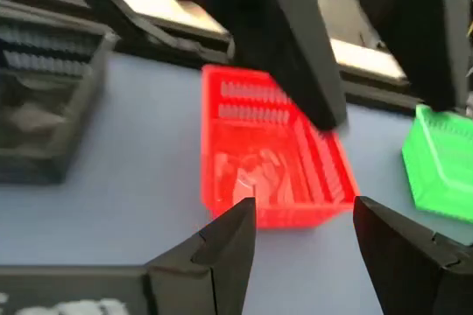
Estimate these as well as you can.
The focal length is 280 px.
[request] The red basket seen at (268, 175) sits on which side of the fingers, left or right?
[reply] Left.
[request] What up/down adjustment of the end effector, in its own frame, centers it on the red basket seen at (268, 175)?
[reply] 5.2 cm down.
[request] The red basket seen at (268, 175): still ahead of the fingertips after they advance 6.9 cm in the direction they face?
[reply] Yes.
